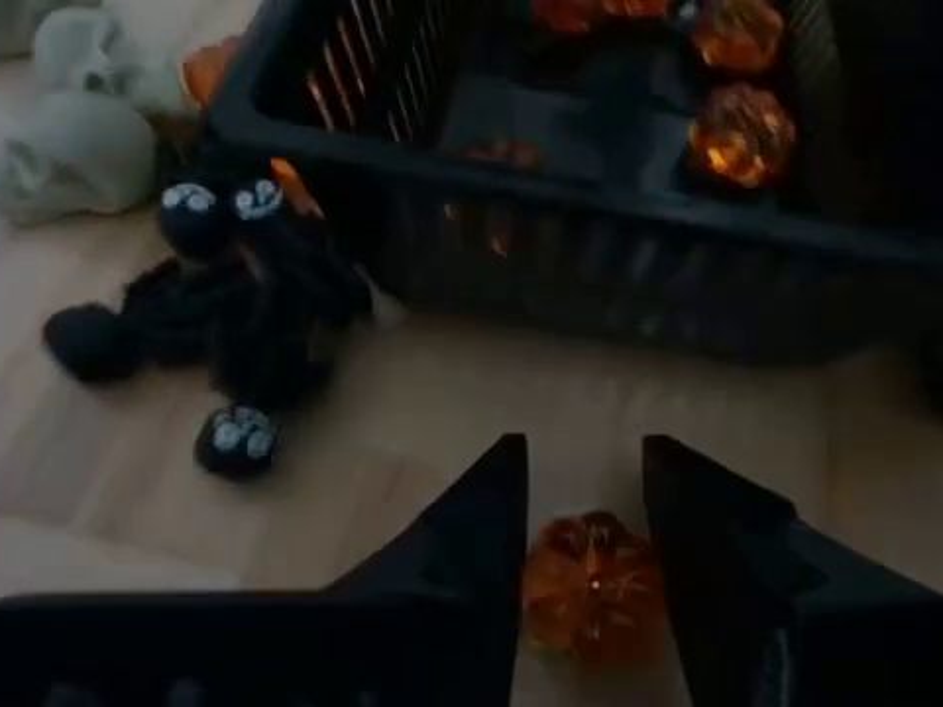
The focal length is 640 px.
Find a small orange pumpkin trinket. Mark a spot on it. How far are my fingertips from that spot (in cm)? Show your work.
Where the fingertips would meet: pixel (601, 470), depth: about 11.0 cm
Small orange pumpkin trinket: pixel (594, 586), depth: about 9.7 cm
Ahead = object depth - fingertip depth = 9.7 - 11.0 = -1.3 cm
Right of the fingertips: about -0.2 cm
Down from the fingertips: about 1.6 cm
Straight-line distance = sqrt(ahead^2 + right^2 + down^2) = sqrt((-1.3)^2 + (-0.2)^2 + 1.6^2) = 2.1 cm
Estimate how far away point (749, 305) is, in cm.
10.3
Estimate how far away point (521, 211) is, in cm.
8.2
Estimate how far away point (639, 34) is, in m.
0.178
